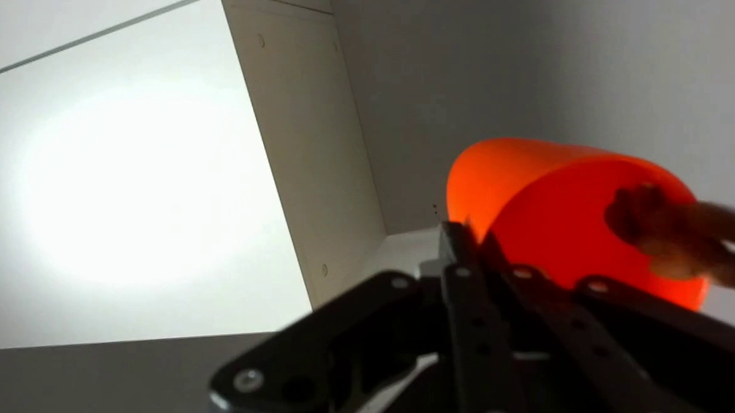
[request] What's the z-distance of the surface at column 69, row 369 from the camera in millimeters? No need to be exact. Format: JSON
[reply] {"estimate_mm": 1116}
[request] Which has the larger distance to the camera, the surface at column 21, row 284 or the surface at column 388, row 282? Format: JSON
[reply] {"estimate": "surface at column 21, row 284"}
[request] How far does the surface at column 588, row 78 lie from the point of view of this shot in millimeters? No need to be exact. Format: JSON
[reply] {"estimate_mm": 648}
[request] From where this photo was taken, how far away is the surface at column 187, row 53 in millimeters? No need to be exact. Format: JSON
[reply] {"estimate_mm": 464}
[request] distance from camera to the surface at column 68, row 324 in millimeters? No need to be exact. Format: JSON
[reply] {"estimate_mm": 657}
[request] Camera-to-surface at column 251, row 9 range in millimeters? No need to be exact. Format: JSON
[reply] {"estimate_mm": 499}
